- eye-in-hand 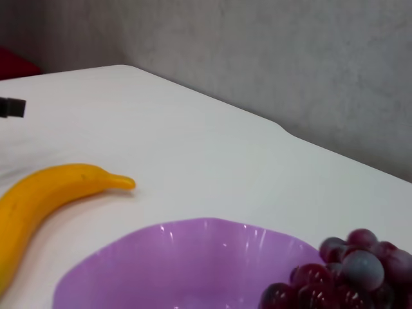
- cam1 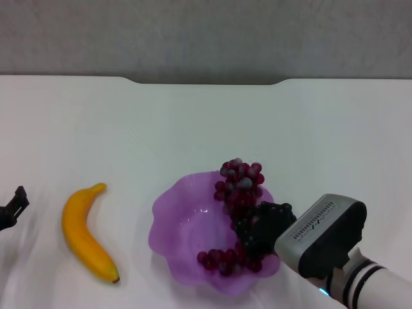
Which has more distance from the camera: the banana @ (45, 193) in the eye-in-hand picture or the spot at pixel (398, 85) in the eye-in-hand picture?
spot at pixel (398, 85) in the eye-in-hand picture
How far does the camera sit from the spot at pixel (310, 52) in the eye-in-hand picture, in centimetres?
59.3
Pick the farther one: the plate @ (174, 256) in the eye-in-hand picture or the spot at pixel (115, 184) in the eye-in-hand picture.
spot at pixel (115, 184) in the eye-in-hand picture
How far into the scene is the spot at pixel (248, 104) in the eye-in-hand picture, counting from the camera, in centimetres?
70.0
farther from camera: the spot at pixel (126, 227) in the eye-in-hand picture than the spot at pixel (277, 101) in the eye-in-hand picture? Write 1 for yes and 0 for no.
0
